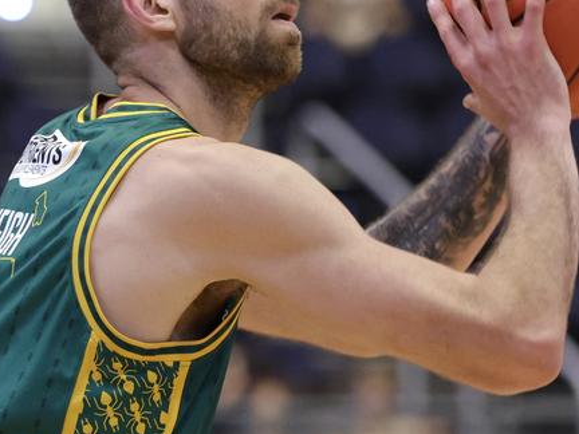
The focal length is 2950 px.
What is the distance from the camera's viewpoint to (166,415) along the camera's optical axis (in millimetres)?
5139

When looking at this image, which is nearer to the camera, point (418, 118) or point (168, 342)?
point (168, 342)

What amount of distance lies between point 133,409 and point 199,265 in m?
0.27

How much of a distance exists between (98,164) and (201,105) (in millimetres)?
505

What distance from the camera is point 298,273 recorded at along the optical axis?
5.07 m

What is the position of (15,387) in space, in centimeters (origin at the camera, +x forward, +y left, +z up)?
(508, 47, -29)

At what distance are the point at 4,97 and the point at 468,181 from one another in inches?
462

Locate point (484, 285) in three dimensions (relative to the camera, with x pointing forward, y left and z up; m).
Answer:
(5.09, -0.34, -0.12)

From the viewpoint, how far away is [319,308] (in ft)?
16.6

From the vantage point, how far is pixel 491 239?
6.55 metres

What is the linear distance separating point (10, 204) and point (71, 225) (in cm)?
46

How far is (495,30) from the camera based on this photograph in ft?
18.0

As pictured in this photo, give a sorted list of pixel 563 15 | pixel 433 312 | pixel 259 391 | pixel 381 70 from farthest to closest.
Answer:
1. pixel 381 70
2. pixel 259 391
3. pixel 563 15
4. pixel 433 312

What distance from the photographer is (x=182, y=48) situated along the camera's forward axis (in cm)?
572

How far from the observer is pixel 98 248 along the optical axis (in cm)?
512

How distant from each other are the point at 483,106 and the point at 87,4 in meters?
0.83

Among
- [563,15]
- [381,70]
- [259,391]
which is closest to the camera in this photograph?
[563,15]

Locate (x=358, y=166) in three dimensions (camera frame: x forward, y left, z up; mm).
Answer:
(16859, -394, 287)

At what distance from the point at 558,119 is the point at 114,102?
0.87 metres

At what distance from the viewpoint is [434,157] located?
17.5 metres

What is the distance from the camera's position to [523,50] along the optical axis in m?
5.48

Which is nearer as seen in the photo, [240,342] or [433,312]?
[433,312]

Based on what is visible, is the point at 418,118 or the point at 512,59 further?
the point at 418,118
